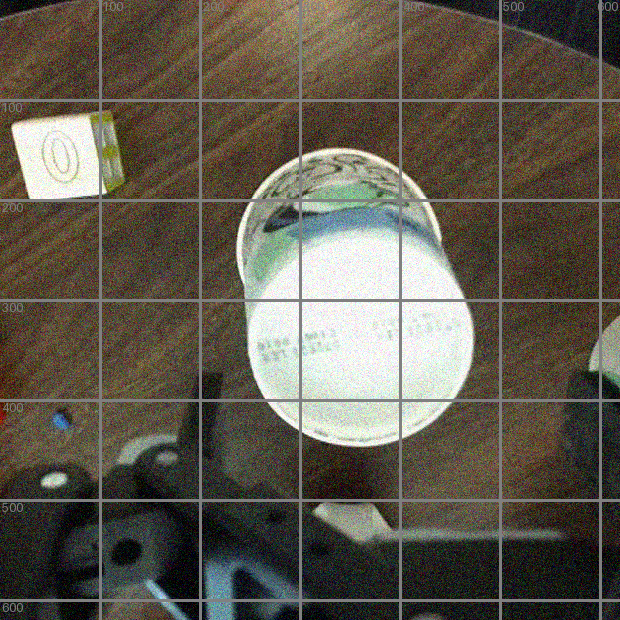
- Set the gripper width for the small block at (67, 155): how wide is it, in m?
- 0.039m
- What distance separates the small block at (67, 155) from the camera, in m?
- 0.239m
